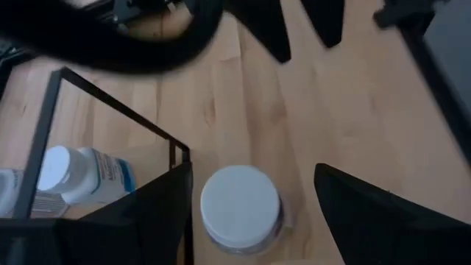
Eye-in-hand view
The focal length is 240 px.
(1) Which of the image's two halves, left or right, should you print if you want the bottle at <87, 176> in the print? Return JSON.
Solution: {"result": "left"}
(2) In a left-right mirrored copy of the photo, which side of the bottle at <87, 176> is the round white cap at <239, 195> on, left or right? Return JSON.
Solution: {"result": "left"}
